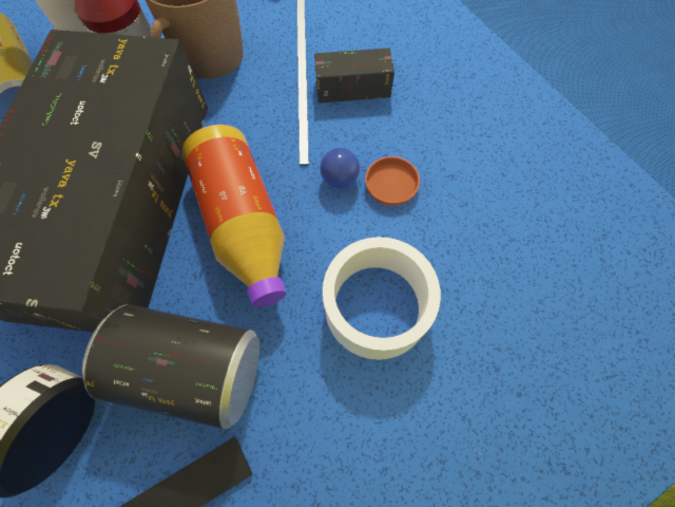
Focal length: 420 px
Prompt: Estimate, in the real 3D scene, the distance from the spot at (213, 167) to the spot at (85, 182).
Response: 9.9 cm

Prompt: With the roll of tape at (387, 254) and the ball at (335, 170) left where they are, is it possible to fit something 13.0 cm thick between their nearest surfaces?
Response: no

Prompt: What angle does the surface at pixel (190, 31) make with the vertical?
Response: 3°

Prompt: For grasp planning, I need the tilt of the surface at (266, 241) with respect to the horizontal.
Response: 45°

